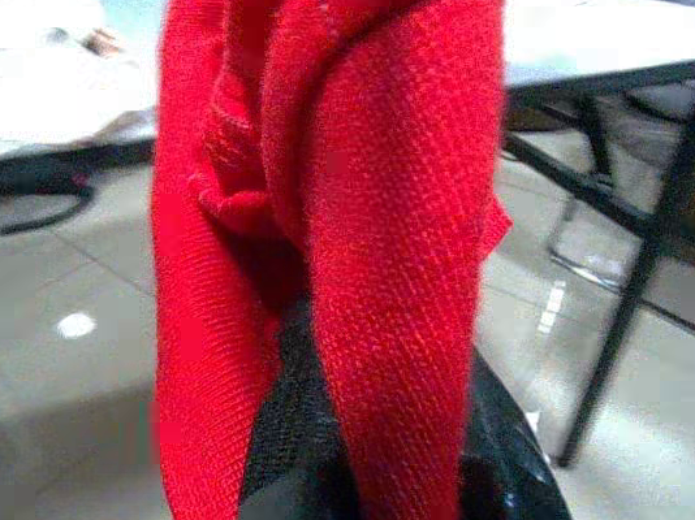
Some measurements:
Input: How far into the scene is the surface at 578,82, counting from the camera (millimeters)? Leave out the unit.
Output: 462
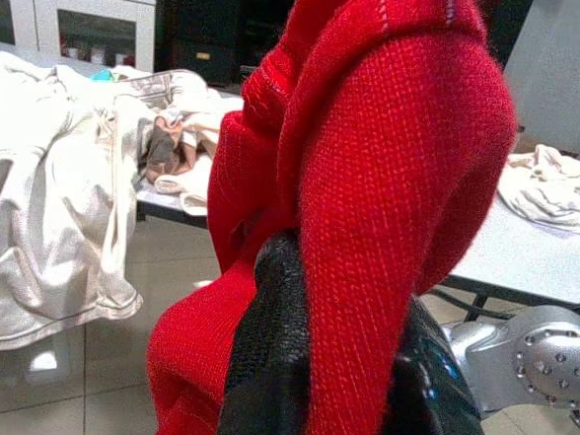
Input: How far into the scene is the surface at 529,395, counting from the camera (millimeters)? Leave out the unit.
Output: 264
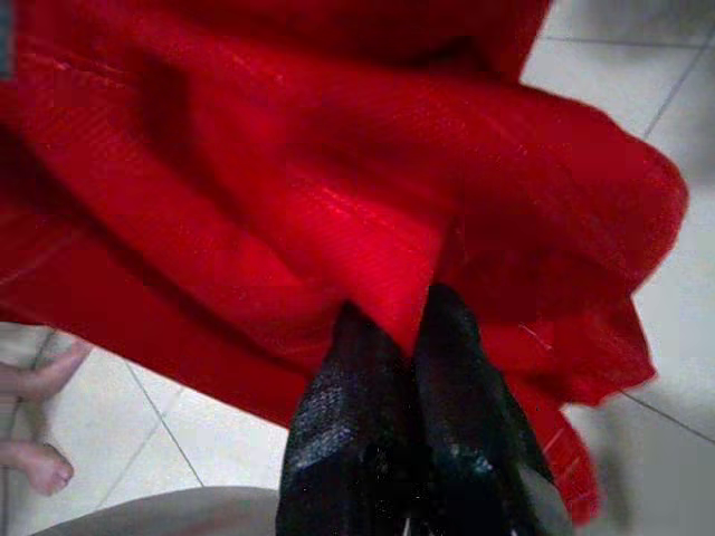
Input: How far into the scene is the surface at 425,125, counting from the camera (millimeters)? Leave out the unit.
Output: 67
